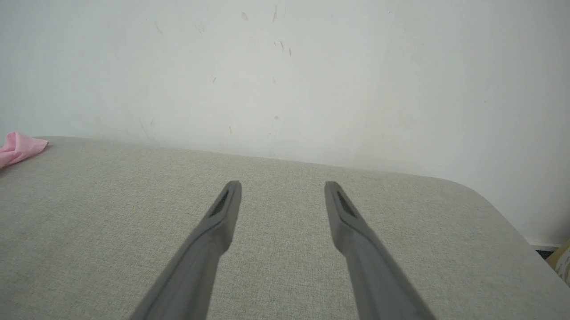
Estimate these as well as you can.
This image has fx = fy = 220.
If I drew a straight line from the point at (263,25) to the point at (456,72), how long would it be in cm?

Best guess: 42.5cm.

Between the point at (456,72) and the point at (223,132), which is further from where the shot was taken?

The point at (223,132) is deeper.

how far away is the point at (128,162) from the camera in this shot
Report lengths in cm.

Approximately 41.6cm.

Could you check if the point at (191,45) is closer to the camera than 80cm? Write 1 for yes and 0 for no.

1

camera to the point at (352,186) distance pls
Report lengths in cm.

About 40.9cm.

